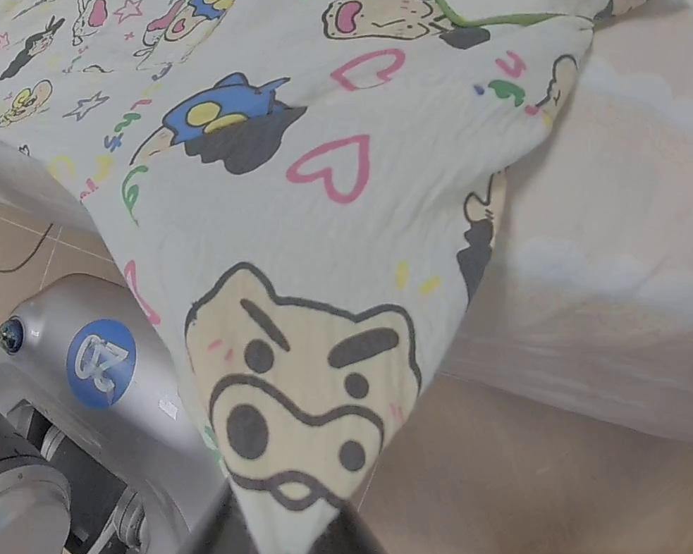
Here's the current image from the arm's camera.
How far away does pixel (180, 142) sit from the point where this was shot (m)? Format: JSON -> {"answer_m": 0.106}
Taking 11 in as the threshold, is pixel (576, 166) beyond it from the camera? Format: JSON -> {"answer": false}
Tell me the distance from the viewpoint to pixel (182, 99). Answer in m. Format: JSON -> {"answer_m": 0.115}
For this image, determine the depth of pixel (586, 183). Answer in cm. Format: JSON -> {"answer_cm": 12.2}
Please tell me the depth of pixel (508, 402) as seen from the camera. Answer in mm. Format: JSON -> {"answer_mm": 496}
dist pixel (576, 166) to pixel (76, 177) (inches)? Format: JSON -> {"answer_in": 7.2}
